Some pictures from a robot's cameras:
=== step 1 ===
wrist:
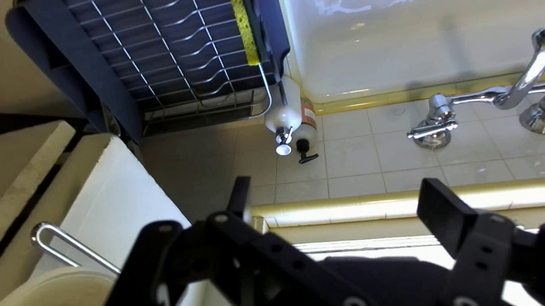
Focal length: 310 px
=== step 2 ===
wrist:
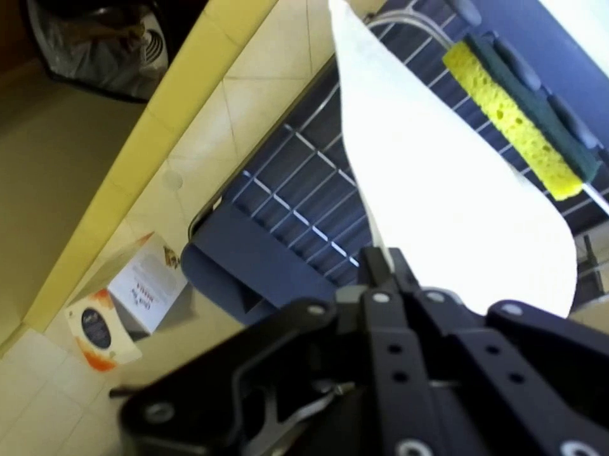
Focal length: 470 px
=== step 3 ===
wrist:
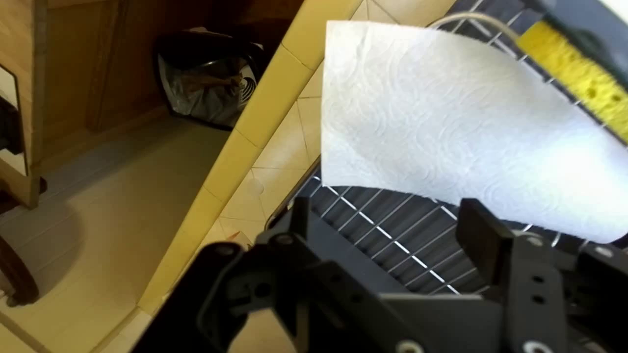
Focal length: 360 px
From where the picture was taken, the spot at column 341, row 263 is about 45.0 cm away.
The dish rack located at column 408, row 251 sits 45.2 cm from the camera.
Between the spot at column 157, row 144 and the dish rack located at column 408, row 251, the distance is 110.8 cm.
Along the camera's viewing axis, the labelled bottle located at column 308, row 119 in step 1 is 68.2 cm out.
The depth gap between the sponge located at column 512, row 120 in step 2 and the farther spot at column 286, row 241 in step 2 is 26.9 cm.
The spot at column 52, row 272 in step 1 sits 20.1 cm from the camera.
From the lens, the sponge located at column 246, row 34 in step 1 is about 43.8 cm away.
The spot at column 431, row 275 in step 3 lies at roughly 45.9 cm from the camera.
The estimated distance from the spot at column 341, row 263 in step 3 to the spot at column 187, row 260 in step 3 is 45.1 cm.
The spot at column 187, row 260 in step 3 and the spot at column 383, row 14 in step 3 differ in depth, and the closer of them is the spot at column 383, row 14 in step 3.
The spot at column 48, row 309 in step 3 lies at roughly 89.6 cm from the camera.
